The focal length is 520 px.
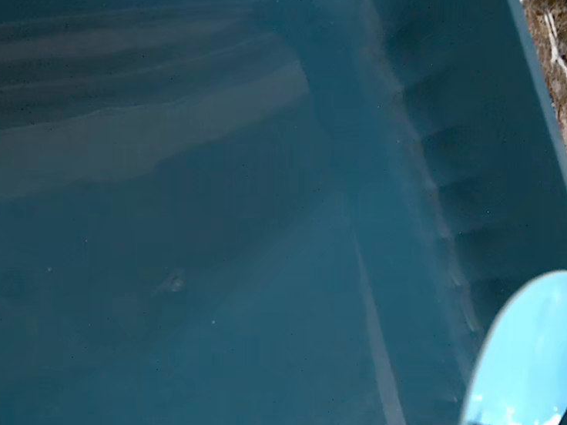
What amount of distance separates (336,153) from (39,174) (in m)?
0.09

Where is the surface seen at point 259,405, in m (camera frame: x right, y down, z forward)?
(-0.005, 0.061, 0.193)

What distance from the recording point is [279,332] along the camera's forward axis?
7.76 inches

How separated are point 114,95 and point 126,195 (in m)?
0.03

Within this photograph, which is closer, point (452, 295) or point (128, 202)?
point (128, 202)

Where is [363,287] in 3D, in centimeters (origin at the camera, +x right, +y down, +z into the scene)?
(3.3, 2.8, 21.1)

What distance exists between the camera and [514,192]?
0.20m

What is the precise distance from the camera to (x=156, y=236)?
0.18 meters

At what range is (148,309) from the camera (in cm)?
18.1

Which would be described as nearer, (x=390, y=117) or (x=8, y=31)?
(x=8, y=31)

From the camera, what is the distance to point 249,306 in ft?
0.64

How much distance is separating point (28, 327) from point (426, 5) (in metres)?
0.16

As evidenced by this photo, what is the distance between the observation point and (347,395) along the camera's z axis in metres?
0.21

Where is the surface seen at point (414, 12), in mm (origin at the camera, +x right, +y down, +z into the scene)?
(52, -76, 199)

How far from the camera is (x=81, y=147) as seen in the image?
0.17 meters

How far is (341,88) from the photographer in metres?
0.21

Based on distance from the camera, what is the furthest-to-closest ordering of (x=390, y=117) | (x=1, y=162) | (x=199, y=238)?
(x=390, y=117)
(x=199, y=238)
(x=1, y=162)

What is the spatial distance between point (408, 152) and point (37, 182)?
0.13 m

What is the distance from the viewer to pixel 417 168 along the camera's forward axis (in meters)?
0.22

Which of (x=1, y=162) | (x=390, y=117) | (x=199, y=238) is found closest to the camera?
(x=1, y=162)

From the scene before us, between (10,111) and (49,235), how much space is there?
33mm

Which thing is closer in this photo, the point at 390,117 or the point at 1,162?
the point at 1,162
